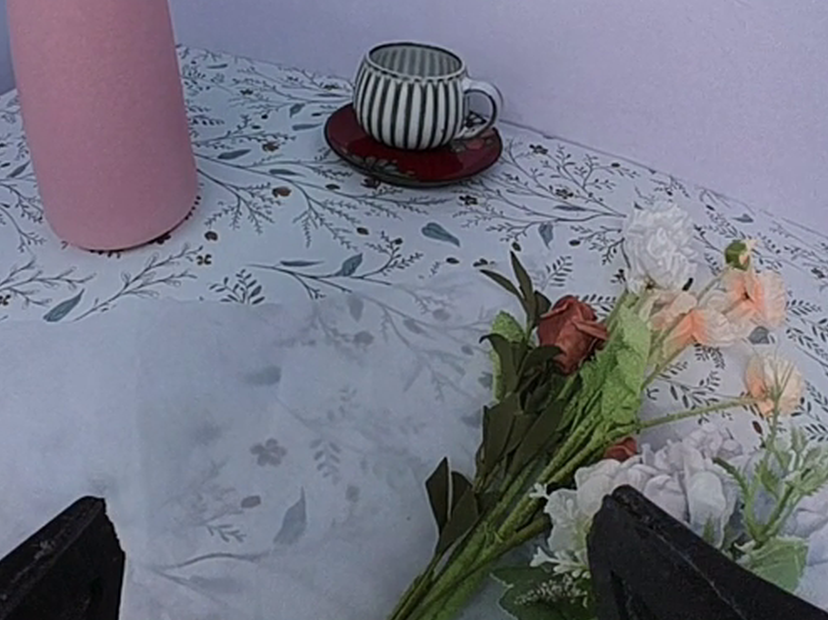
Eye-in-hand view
- Scanning the photo from the right edge inward, does the grey striped mug show up earlier than the pink vase?
- Yes.
- A curtain drawn sideways across the camera's view hides the grey striped mug sooner than the pink vase. Was it drawn from the left or right?
- Right.
